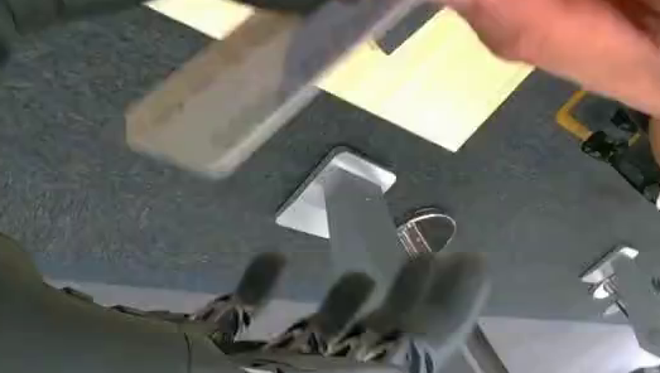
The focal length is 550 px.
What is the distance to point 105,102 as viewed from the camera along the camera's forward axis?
1.280m

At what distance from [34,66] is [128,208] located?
490mm

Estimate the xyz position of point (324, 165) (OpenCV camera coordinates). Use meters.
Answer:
(-0.013, -0.062, 1.669)

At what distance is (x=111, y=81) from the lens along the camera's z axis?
4.086 feet

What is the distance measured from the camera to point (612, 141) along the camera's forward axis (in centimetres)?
208.8

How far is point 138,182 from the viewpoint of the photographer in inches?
58.24

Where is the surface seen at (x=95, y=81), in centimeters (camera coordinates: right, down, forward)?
(-51.1, -22.9, 122.9)

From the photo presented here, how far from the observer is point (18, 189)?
53.19 inches

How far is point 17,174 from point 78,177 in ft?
0.437

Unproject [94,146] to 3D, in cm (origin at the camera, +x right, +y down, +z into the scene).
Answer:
(-56.8, -9.5, 135.2)

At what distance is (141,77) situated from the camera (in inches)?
49.94

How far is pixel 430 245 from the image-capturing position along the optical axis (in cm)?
233.4

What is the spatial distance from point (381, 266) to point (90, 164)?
79.2 cm

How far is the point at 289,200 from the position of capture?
68.41 inches

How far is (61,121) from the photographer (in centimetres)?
126.5
